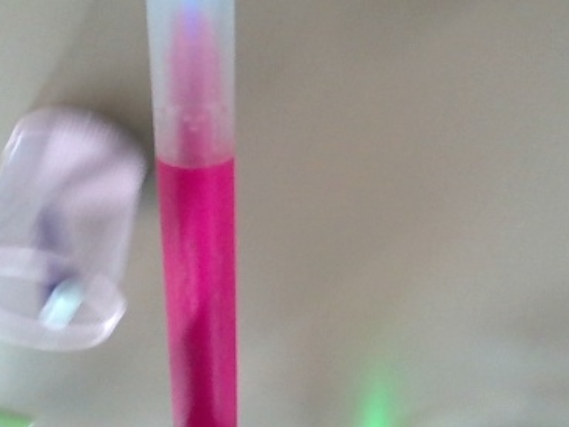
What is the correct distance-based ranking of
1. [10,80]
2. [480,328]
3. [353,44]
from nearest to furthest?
[353,44] → [10,80] → [480,328]

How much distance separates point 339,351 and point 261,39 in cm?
32.7

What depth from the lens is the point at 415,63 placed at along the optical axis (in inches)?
11.17

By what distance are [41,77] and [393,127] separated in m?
0.178

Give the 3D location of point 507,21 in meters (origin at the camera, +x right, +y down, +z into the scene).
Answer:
(0.093, -0.080, 0.265)

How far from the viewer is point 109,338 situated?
0.531 metres

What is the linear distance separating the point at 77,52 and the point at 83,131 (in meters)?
0.044

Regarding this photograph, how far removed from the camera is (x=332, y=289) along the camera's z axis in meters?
0.443

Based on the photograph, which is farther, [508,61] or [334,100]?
[334,100]

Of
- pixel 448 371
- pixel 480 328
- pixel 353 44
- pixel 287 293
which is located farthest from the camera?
pixel 448 371

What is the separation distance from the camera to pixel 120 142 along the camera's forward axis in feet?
1.074

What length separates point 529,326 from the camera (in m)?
0.476

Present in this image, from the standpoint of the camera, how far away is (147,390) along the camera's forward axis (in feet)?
2.074

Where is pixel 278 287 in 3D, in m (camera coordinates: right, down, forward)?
(-0.005, 0.055, 0.444)

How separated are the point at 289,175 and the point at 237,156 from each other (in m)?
0.032

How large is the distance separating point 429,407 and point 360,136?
1.337 feet

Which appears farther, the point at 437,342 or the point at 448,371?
the point at 448,371

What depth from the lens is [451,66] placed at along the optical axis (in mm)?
285

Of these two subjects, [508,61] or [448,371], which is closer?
[508,61]

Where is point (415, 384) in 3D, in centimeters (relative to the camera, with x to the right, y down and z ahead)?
(12.6, 16.5, 57.9)

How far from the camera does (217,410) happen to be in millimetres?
126

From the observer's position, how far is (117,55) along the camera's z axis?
0.286m
